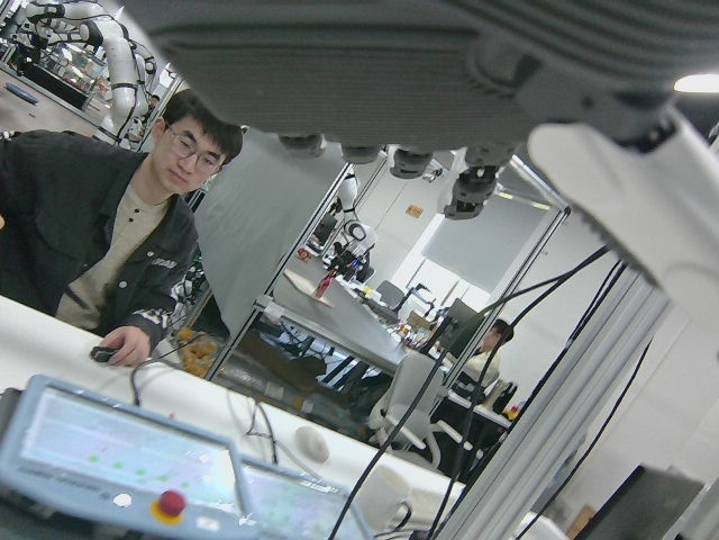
Q: what is distance of the surface at (244, 32) to the camera
Answer in mm. Number only.
A: 78
Q: What's the camera depth reading for the surface at (285, 33) in mm? Number only.
A: 77
Q: Assess if the surface at (70, 502) is at a larger distance from the camera than the surface at (170, 293). True or false?
A: False
Q: The surface at (307, 105) — depth in mm? Number only.
A: 91
Q: The surface at (580, 408) is less than 800 mm from camera, true? True or false?
A: True
Q: Tell me if the surface at (87, 231) is nearer to the camera than 2300 mm. True or false?
A: True
